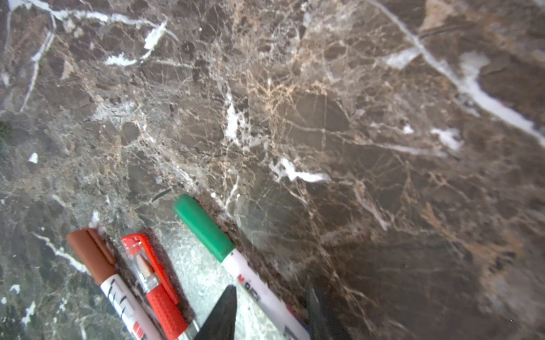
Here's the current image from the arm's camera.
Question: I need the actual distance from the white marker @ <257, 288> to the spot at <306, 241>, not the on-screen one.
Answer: Approx. 3.4 centimetres

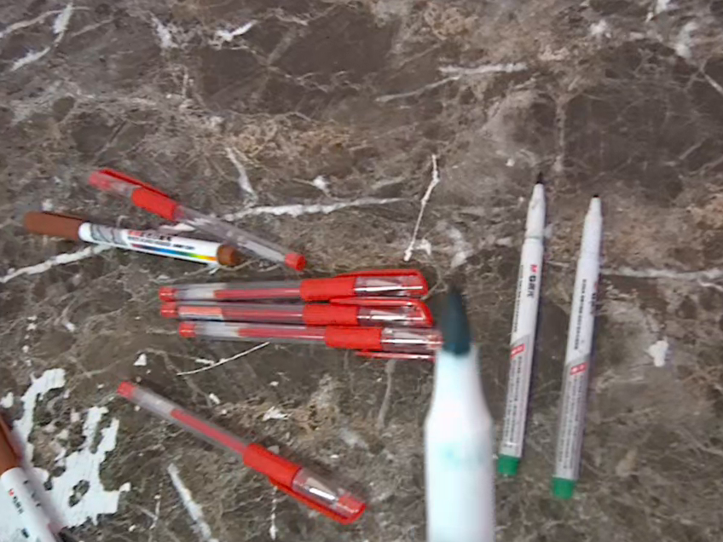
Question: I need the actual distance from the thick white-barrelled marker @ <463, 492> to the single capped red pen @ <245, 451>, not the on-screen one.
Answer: Approx. 22.2 centimetres

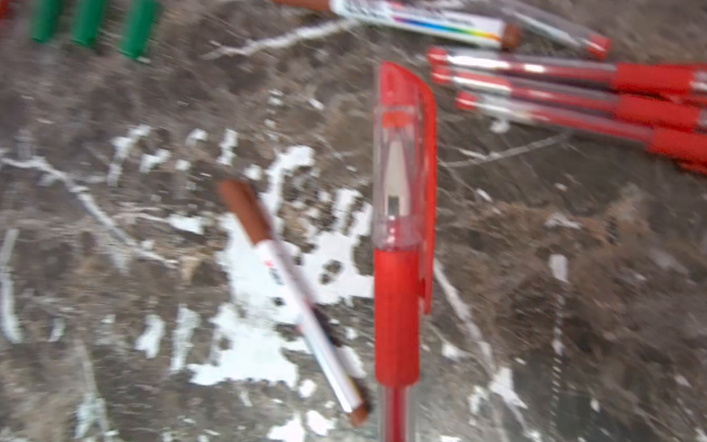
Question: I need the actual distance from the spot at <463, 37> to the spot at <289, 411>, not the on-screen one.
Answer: Approx. 20.1 centimetres

